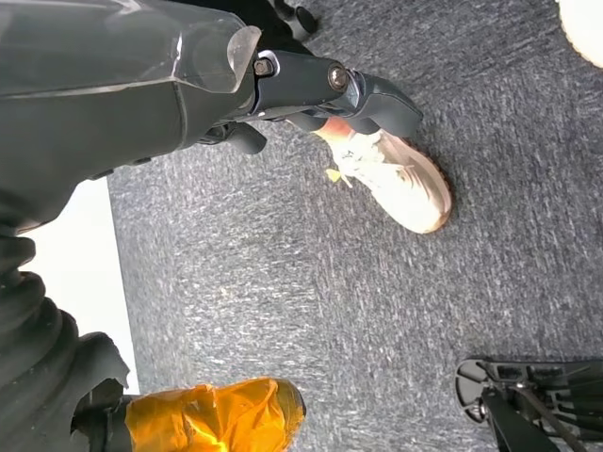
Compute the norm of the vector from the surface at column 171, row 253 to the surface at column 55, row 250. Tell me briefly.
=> ~372 mm
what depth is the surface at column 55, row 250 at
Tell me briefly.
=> Looks like 1146 mm.
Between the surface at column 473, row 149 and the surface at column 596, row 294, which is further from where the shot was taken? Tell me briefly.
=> The surface at column 473, row 149 is the more distant one.
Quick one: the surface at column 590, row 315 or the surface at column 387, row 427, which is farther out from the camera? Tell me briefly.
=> The surface at column 387, row 427, by depth.
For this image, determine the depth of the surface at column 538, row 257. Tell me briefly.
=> Somewhere near 510 mm.
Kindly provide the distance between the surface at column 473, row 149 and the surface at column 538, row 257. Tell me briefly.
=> Straight line: 166 mm.
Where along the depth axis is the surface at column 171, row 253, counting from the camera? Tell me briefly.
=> I'd say 1047 mm.
